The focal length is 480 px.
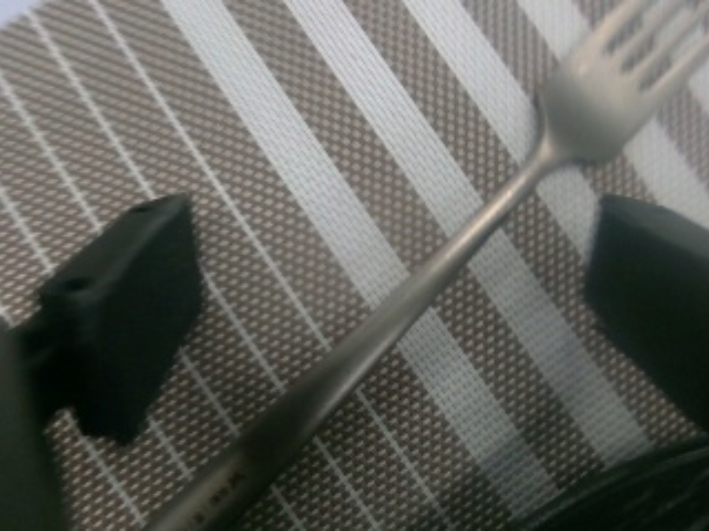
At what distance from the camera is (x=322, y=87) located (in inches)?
4.21

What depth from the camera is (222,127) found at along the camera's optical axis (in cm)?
10.6

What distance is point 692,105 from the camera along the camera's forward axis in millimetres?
109

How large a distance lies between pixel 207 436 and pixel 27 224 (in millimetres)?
59

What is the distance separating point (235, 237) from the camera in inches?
4.11

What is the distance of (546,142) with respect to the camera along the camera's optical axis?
0.11 meters

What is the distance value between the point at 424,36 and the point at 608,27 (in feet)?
0.14

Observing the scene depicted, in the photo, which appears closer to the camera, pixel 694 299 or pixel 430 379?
pixel 694 299

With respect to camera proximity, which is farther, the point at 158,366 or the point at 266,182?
the point at 266,182

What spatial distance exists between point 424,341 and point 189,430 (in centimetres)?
5.3

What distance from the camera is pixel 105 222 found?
10.4cm

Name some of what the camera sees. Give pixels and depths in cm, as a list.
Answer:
- fork (448, 266): 10.5 cm
- striped placemat (260, 142): 10.6 cm

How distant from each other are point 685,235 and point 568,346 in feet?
0.13

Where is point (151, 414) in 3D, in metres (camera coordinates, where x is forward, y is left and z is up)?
(0.102, 0.043, -0.032)

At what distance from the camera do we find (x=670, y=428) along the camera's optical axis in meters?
0.11

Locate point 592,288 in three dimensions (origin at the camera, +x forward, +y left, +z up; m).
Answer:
(0.090, -0.045, -0.004)

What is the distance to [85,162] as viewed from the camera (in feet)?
0.34
